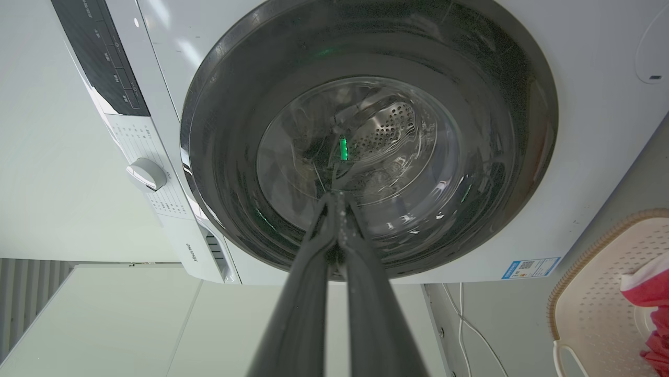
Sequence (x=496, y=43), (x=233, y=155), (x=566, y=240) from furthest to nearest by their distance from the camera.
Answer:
(x=566, y=240)
(x=233, y=155)
(x=496, y=43)

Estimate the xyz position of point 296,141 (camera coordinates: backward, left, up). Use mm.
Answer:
(-371, 52, 64)

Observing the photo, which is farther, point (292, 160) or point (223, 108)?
point (292, 160)

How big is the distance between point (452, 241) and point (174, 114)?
46.6 centimetres

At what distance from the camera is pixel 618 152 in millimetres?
376

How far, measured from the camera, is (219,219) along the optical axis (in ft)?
1.294

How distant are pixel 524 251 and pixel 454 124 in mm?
356

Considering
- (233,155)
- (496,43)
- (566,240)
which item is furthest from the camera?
(566,240)

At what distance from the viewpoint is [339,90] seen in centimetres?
30.9

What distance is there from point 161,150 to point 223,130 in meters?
0.157

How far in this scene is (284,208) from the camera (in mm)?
433

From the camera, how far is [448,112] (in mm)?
310

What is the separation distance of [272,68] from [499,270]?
57.8 centimetres

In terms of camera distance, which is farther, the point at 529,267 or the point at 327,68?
the point at 529,267

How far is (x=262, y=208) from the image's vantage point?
40.9 centimetres

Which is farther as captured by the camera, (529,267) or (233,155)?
(529,267)

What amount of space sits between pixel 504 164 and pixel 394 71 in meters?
0.189

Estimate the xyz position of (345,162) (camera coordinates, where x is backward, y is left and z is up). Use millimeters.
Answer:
(-411, -21, 39)

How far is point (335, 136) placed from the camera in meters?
0.384

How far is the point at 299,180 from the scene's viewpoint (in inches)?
16.66

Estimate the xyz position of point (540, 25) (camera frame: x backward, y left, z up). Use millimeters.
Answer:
(-274, -230, 178)

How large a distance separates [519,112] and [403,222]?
253 millimetres

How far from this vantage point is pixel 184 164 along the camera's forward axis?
34.8cm
